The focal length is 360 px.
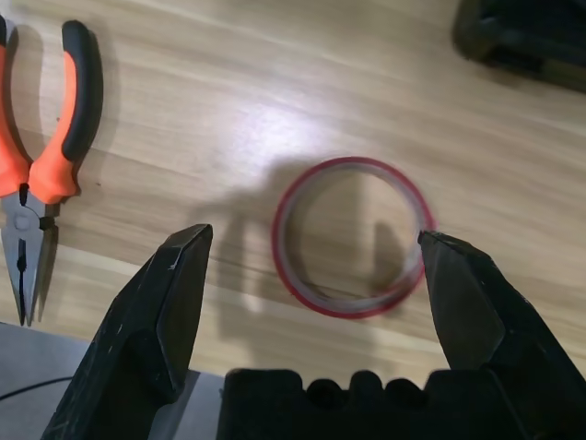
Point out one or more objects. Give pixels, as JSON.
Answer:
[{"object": "thin red tape ring", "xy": [352, 237]}]

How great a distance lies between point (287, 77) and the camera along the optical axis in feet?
0.654

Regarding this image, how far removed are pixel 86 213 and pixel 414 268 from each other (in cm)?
19.4

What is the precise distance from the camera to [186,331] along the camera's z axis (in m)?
0.097

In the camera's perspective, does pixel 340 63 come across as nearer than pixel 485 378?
No

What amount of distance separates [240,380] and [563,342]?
0.800 ft

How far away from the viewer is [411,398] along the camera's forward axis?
64 mm

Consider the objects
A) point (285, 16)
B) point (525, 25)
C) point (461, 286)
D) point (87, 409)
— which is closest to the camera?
point (87, 409)

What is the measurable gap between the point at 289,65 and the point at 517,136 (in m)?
0.132

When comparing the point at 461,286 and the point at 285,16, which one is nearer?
the point at 461,286

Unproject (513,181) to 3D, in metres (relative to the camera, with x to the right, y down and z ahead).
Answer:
(0.126, -0.022, 0.209)

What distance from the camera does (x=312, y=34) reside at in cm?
19.6

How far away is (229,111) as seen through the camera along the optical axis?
202mm

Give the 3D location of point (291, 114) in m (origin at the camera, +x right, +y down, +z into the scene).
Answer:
(-0.001, -0.058, 0.203)

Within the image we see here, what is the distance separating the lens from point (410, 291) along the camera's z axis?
215 millimetres

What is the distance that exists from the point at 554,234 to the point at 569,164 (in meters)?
0.041

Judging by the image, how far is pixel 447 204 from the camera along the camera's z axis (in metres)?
0.211

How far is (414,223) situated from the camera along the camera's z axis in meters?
0.213
